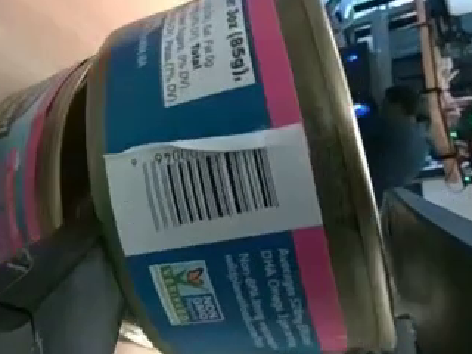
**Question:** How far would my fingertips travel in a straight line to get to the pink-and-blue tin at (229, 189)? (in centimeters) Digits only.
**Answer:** 3.3

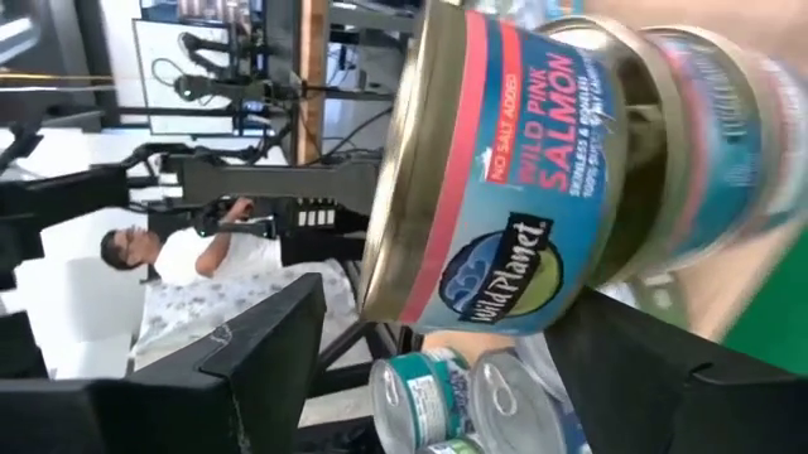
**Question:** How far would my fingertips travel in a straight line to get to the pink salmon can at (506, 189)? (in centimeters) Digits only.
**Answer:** 4.2

